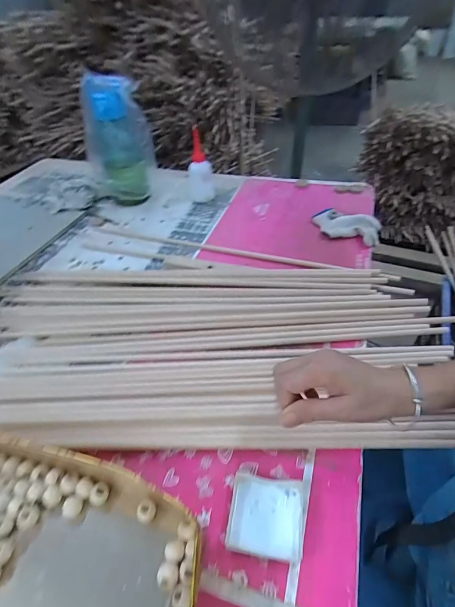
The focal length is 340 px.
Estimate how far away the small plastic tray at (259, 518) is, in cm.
35.8
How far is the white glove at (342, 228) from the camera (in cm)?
75.7
